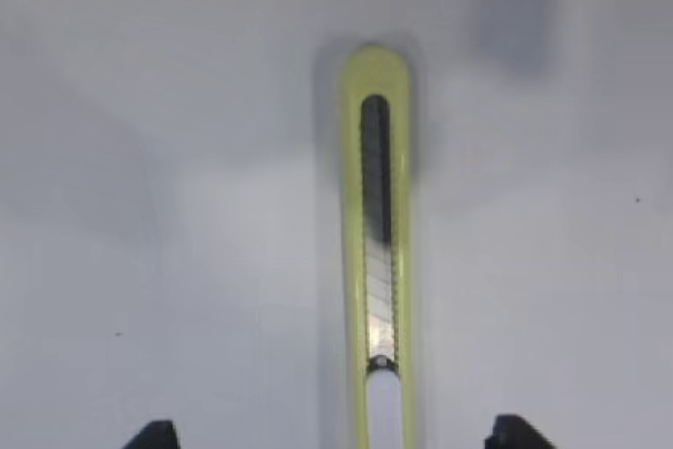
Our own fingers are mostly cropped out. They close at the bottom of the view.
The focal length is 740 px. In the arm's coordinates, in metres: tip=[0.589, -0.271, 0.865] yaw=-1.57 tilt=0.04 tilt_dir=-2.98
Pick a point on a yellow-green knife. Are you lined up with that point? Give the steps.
Yellow-green knife: pixel (376, 267)
Going straight down, the gripper lands at: (321, 262)
Offset right in the picture ≈ 0.013 m
Offset up in the picture ≈ 0.002 m
Picture right, in the arm's axes = (cos(yaw), sin(yaw)) = (cos(-1.57), sin(-1.57)) = (0.001, -1.000)
Picture up, in the arm's axes = (-sin(yaw), cos(yaw)) = (1.000, 0.001)
Move = offset right · picture right + offset up · picture up = 0.013 · (0.001, -1.000) + 0.002 · (1.000, 0.001) = (0.002, -0.013) m
Goal = tip + move = (0.589, -0.271) + (0.002, -0.013) = (0.591, -0.284) m
Distance to move = √(0.002² + (-0.013)²) = 0.013 m
Lined up (within 0.02 m)? 0.013 < 0.02, so yes
